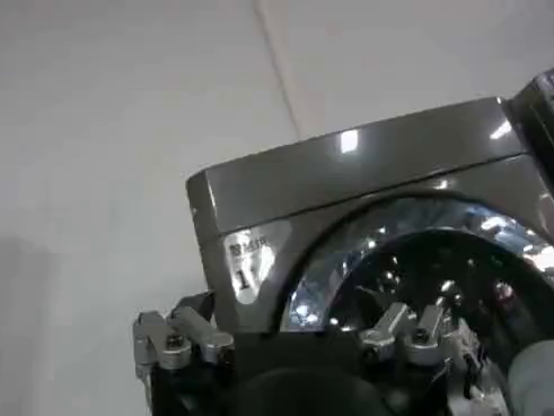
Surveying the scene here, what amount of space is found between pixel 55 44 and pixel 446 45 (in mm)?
1761

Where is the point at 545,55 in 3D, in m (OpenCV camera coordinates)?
(1.243, -0.703, 1.739)

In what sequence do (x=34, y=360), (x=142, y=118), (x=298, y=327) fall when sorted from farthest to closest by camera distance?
(x=142, y=118), (x=34, y=360), (x=298, y=327)

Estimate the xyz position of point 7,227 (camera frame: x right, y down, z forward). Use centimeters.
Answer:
(-97.7, 7.2, 132.3)

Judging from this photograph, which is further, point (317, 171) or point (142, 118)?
point (142, 118)

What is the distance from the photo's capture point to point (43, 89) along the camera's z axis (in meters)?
1.54

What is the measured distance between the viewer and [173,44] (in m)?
1.66

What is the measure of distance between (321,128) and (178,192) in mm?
627

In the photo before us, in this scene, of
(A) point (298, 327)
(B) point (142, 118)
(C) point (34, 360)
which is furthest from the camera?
(B) point (142, 118)

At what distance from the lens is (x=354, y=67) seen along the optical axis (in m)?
1.66

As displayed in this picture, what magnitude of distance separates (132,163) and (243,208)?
0.95 metres

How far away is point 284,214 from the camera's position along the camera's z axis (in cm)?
65.3

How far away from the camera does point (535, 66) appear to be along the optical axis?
5.622 ft

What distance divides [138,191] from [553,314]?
4.193ft

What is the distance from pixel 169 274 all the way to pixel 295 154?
0.80 meters

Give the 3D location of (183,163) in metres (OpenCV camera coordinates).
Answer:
(-0.366, -0.173, 1.451)

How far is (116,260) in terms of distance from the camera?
4.273 ft

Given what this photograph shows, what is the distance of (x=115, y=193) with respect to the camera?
1390 mm

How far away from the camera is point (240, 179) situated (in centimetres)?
67.3

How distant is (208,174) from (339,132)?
0.844 feet

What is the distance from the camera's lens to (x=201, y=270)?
4.284 ft

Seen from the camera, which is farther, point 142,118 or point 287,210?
point 142,118

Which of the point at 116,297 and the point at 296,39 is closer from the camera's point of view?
the point at 116,297
